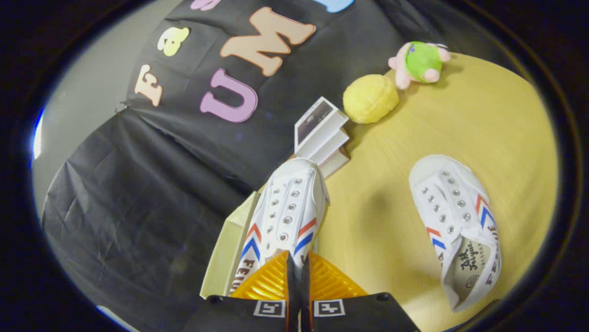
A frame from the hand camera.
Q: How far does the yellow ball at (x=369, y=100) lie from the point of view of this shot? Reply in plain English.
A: Depth: 39.0 cm.
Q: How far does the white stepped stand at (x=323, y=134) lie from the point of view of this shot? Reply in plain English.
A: Depth: 45.2 cm.
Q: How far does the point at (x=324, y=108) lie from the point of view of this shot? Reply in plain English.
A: Depth: 52.1 cm.
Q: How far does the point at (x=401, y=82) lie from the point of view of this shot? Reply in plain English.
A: Depth: 36.3 cm.
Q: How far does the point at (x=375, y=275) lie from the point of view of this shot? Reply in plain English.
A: Depth: 19.6 cm.
